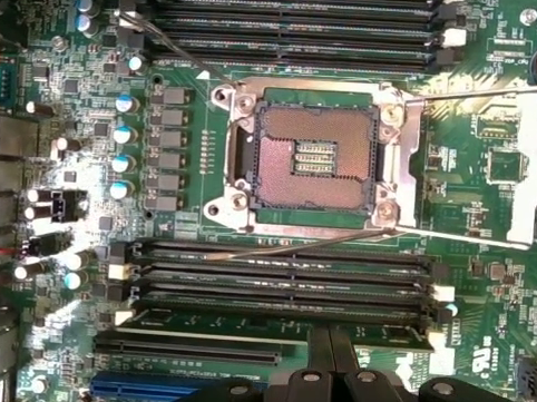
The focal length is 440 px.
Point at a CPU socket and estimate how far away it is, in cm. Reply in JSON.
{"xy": [305, 153], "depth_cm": 21.4}
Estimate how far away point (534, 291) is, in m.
0.212
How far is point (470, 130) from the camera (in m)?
0.212
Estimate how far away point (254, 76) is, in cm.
21.5
